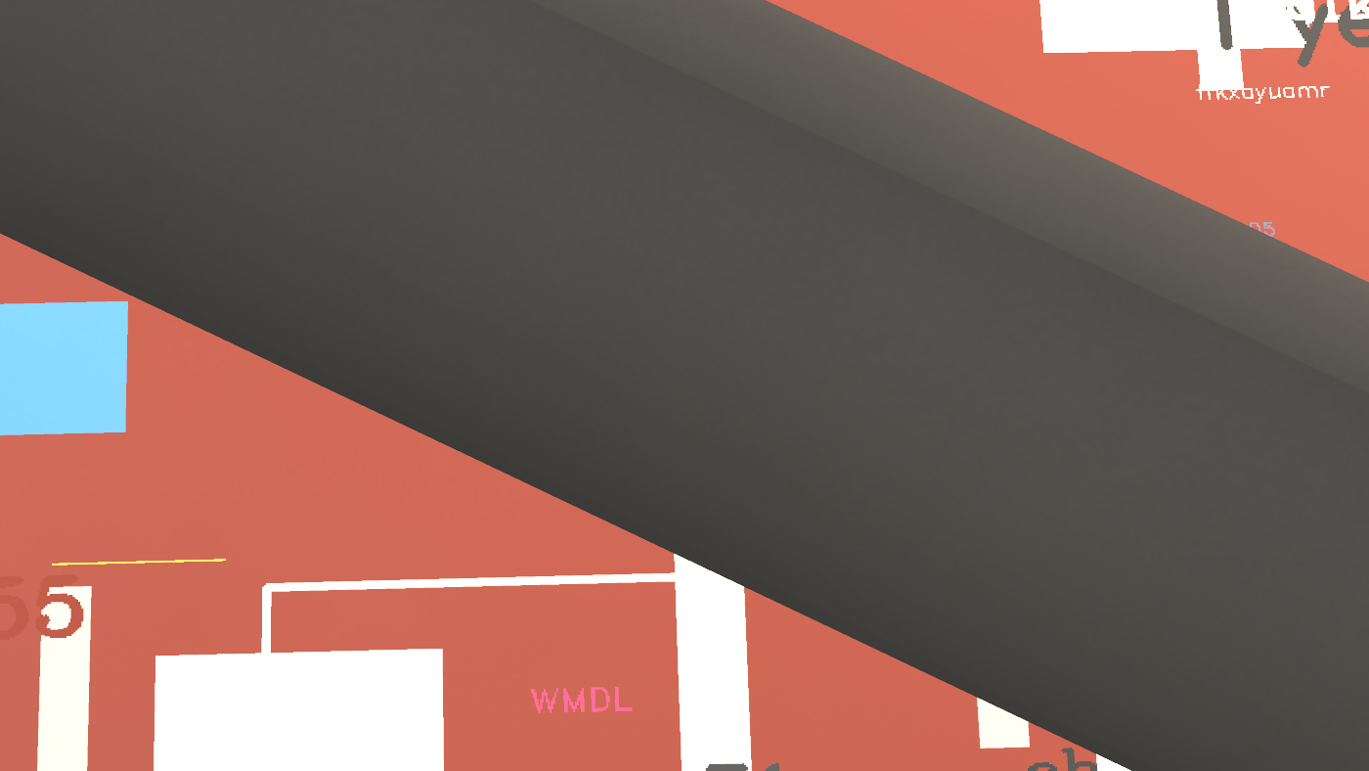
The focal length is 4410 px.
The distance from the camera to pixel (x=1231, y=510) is 0.386 m.
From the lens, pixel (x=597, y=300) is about 0.390 m away.
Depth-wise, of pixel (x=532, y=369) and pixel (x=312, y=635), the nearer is pixel (x=532, y=369).
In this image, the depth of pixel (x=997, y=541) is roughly 0.390 m.
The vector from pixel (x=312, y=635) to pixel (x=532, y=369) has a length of 0.371 m.
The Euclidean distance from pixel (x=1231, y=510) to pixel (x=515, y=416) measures 0.065 m.
